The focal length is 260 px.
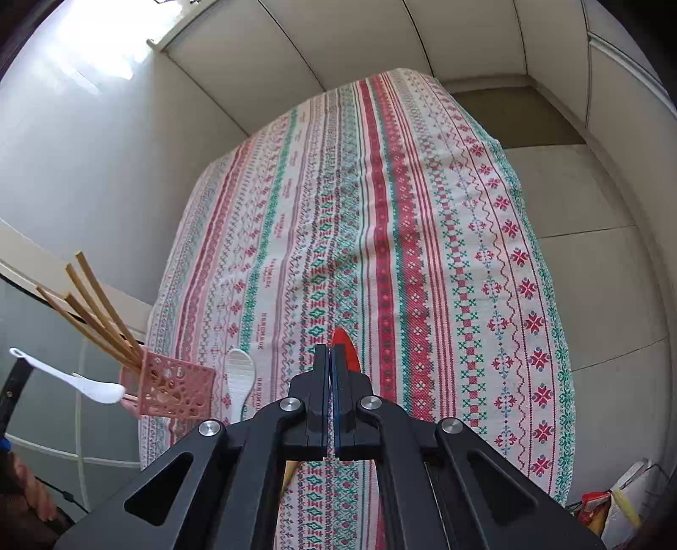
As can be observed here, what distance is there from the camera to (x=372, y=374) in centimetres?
20.5

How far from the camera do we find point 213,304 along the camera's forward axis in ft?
1.089

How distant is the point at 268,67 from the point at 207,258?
78.6 cm

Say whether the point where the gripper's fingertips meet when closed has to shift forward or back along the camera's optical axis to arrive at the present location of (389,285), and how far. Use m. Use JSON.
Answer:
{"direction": "forward", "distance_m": 0.098}

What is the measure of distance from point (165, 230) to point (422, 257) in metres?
0.684

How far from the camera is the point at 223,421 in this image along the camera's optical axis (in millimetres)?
254

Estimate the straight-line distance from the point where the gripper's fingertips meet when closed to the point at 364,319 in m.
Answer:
0.103

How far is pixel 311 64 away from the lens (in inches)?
26.06

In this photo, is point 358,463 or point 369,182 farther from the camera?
point 369,182

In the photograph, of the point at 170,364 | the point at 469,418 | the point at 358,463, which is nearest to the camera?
the point at 469,418

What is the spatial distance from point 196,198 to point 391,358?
1.818ft

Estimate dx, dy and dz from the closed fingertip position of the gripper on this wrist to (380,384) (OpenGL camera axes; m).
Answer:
(0.039, -0.044, -0.069)

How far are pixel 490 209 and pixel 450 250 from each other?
2.35 inches

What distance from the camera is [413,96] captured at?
32.3 cm

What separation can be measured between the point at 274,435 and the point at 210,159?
3.161ft

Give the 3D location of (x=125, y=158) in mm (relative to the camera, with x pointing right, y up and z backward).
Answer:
(-562, 346, -477)

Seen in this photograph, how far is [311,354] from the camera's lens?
0.238 m

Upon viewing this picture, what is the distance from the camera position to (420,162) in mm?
261

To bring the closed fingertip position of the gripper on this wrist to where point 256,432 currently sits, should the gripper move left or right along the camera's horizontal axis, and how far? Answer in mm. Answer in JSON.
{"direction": "left", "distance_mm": 23}

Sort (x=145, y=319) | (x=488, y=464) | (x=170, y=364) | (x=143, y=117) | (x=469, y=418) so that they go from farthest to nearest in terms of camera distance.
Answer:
1. (x=143, y=117)
2. (x=145, y=319)
3. (x=170, y=364)
4. (x=469, y=418)
5. (x=488, y=464)

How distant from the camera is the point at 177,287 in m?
0.407

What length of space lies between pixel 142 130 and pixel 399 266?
32.28 inches

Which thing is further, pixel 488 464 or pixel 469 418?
pixel 469 418

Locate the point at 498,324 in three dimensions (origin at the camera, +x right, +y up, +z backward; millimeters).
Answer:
(130, -30, -169)

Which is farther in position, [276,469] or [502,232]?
[502,232]

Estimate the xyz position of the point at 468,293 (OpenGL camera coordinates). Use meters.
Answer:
(0.112, -0.007, -0.190)

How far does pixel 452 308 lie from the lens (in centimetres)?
19.3
